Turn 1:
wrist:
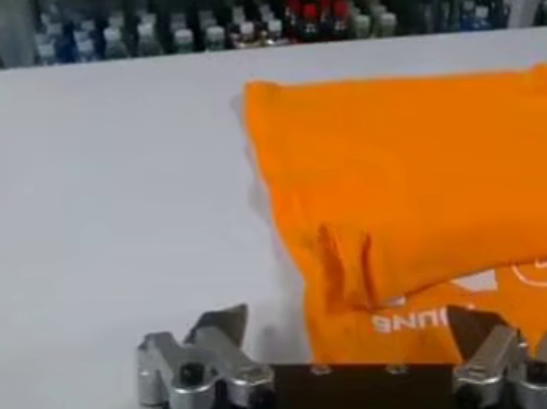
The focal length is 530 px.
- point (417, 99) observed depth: 42.4 cm
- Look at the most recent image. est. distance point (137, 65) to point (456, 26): 96.4 cm
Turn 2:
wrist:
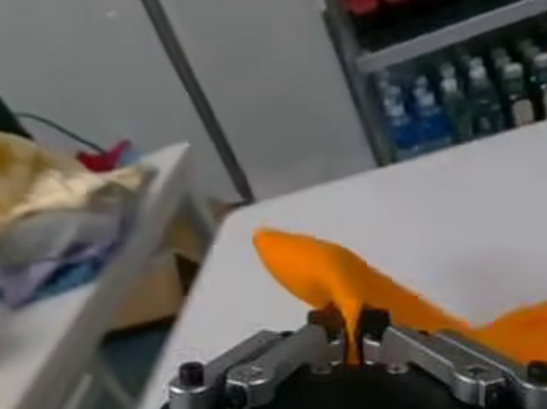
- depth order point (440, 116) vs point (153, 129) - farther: Point (153, 129)
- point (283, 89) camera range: 187.8 cm
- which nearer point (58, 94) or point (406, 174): Point (406, 174)
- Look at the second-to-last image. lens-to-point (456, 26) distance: 121.3 cm
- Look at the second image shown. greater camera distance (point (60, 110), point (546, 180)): Point (60, 110)
